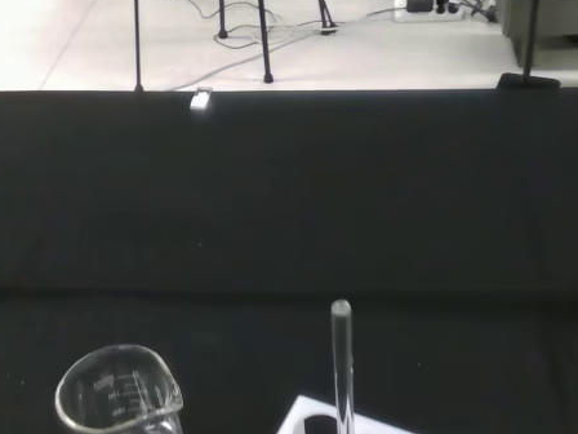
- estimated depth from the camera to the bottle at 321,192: No bottle visible
